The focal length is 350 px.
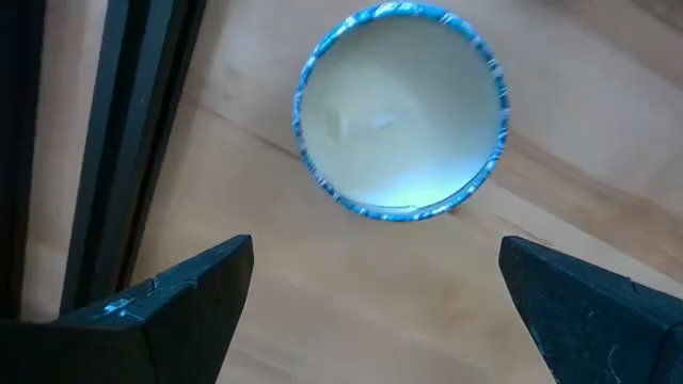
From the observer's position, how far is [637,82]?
113 mm

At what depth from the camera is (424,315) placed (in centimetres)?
16.6

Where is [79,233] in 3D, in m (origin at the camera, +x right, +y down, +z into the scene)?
(-0.108, 0.015, 0.140)

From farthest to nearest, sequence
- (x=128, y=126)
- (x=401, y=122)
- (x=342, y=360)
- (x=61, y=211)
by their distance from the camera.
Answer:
1. (x=342, y=360)
2. (x=61, y=211)
3. (x=128, y=126)
4. (x=401, y=122)

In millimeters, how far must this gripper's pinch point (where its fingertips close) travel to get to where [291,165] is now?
53

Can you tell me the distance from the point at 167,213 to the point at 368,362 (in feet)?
0.413

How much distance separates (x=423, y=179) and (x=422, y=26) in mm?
41

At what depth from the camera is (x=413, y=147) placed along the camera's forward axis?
9.9 centimetres

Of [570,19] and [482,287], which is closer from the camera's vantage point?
[570,19]

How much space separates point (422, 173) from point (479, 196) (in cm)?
4.8

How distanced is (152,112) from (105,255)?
7.1 cm

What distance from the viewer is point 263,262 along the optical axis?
0.161 meters

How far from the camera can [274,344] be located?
18.3cm

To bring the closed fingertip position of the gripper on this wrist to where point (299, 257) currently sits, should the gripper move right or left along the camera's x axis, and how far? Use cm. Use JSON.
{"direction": "left", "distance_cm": 3.0}

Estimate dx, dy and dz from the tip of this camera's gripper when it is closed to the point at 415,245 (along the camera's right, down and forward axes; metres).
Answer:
(0.021, 0.003, 0.040)

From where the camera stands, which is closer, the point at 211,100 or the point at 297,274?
the point at 211,100

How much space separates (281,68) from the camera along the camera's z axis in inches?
4.85

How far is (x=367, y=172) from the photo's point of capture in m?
0.104

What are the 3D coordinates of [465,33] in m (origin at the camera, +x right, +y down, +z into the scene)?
(0.030, -0.040, 0.085)

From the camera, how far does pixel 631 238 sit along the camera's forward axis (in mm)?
138

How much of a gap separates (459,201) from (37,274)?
0.673 feet

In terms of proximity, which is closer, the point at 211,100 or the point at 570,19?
the point at 570,19

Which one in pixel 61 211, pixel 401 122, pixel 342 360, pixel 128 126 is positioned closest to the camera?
pixel 401 122

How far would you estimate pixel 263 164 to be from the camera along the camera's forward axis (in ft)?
0.459

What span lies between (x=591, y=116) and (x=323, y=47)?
0.097 m

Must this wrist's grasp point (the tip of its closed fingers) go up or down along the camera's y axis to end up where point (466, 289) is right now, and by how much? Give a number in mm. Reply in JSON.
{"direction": "down", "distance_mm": 24}

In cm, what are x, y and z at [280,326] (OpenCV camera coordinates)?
(-3.3, 6.8, 17.8)
